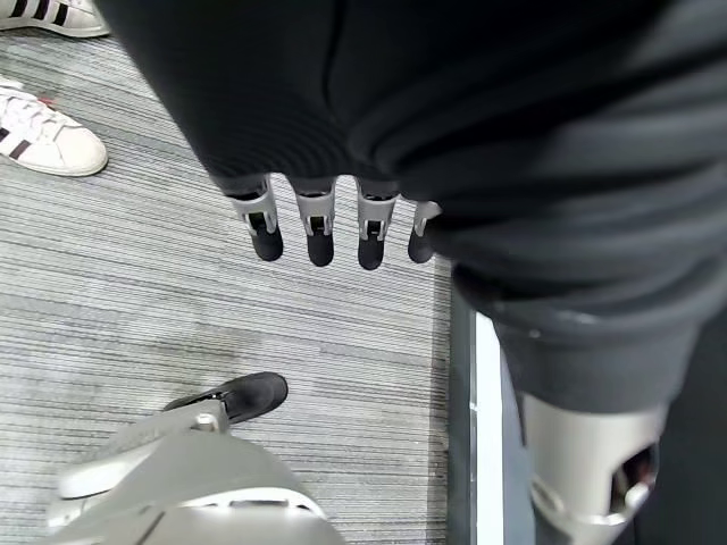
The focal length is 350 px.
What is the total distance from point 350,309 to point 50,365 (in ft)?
1.48

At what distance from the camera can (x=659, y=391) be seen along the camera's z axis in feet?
0.21

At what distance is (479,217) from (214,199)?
25.43 inches

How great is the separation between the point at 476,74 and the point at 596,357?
0.05 metres

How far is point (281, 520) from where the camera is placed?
127mm

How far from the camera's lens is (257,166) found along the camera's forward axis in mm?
98

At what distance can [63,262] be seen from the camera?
52.0 centimetres

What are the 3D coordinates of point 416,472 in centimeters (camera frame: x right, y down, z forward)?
(8.4, 33.9, 66.8)

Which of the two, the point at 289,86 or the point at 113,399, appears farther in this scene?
the point at 113,399

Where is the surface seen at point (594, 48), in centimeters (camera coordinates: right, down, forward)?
(2.5, -2.7, 3.9)

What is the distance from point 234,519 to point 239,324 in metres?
0.50

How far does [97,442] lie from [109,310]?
186mm

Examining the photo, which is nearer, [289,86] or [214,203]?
[289,86]

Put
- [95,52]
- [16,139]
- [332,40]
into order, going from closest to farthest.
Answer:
1. [332,40]
2. [16,139]
3. [95,52]

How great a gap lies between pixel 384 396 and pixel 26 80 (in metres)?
0.78

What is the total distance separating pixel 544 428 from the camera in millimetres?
76

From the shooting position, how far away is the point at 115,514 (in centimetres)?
13.2

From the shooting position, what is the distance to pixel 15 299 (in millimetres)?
491

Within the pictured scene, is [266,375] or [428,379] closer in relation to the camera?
[266,375]

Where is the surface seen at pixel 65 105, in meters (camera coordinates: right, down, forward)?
(-0.486, -0.298, 0.561)

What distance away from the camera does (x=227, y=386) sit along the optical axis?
0.56 meters

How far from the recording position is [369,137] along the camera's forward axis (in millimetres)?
63

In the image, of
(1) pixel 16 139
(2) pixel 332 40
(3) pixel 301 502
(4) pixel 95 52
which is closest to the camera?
(2) pixel 332 40
